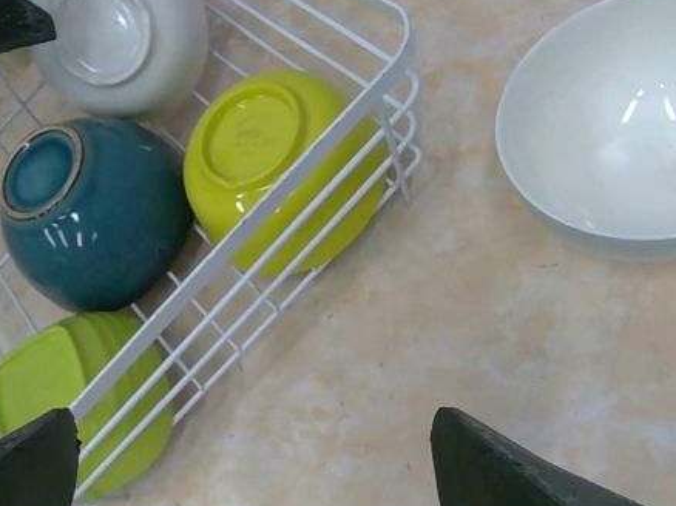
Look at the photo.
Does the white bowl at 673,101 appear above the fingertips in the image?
yes

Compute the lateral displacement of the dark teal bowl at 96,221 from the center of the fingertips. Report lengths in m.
0.090 m left

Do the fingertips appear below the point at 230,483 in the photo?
no

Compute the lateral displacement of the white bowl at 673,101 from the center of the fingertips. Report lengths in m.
0.183 m right

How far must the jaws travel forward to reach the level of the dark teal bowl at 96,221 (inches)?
7.7 in

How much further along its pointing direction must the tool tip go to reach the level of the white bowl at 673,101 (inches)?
7.3 in

